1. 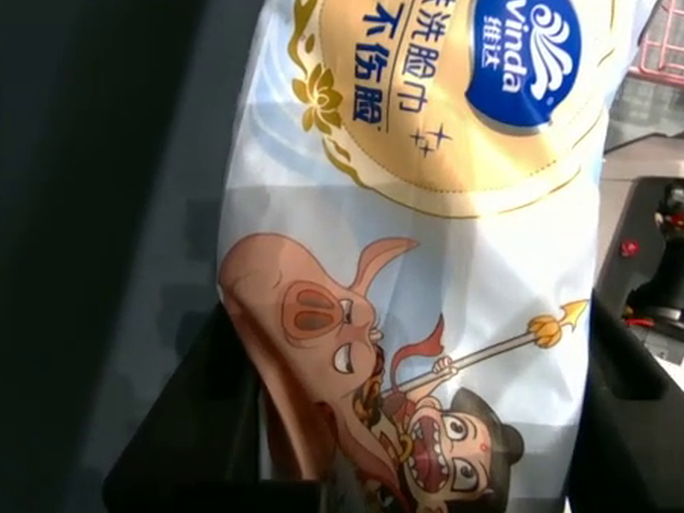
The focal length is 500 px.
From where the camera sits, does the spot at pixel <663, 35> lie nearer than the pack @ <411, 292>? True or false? False.
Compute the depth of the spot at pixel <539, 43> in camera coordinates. ~8.1 cm.
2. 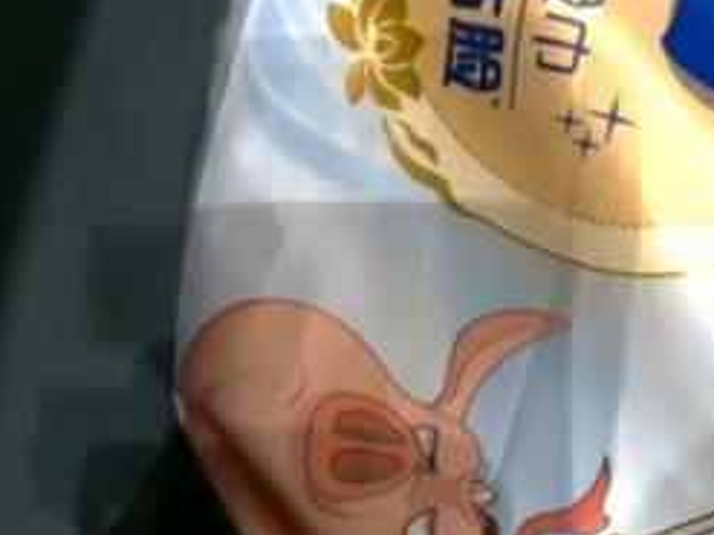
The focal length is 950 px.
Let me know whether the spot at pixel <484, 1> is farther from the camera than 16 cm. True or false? False.
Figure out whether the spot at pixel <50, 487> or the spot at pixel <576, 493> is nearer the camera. The spot at pixel <576, 493>.
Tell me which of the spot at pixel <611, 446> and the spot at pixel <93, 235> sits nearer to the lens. The spot at pixel <611, 446>.
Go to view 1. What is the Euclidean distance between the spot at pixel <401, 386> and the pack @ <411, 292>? ~1.6 cm.
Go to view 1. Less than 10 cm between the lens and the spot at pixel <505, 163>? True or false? True.
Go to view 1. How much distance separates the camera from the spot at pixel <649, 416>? ~8.3 cm.
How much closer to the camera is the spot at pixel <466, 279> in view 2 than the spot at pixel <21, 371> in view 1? 13.3 cm.
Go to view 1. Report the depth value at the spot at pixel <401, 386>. ~8.5 cm.
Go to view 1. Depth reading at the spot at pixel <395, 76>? ~8.6 cm.
